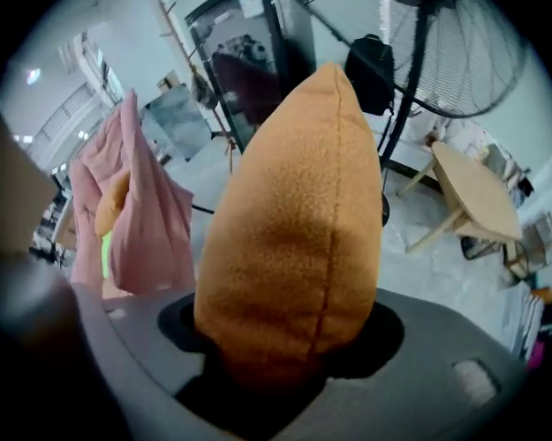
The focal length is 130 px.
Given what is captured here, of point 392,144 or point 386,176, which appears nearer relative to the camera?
point 392,144

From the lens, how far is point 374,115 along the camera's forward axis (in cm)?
59.6

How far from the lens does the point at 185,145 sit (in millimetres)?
1175

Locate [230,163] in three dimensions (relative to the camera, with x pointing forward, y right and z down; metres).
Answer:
(1.038, -0.384, -0.483)

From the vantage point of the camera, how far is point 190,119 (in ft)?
3.573

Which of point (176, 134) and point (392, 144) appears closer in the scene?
point (392, 144)

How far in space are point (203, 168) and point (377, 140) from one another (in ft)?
4.991

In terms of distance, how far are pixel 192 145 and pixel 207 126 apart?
331mm

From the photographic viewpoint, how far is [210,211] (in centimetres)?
82.1

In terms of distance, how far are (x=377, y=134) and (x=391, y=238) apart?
27.72 inches

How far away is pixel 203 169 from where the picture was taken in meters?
1.157

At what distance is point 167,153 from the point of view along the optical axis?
4.225 feet

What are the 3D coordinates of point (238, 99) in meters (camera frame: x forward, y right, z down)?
(0.446, -0.166, -0.537)

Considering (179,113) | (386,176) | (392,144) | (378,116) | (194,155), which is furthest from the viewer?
(194,155)

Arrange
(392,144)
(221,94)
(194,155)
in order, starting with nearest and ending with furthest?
(392,144) → (221,94) → (194,155)

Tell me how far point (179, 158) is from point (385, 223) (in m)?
2.172

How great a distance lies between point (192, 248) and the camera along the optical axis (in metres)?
0.816

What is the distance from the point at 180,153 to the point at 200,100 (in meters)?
0.822

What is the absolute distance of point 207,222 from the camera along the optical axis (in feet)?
2.899

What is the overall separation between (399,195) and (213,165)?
5.239 feet

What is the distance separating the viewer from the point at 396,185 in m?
0.762

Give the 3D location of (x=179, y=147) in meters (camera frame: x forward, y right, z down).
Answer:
(1.138, -1.052, -0.782)
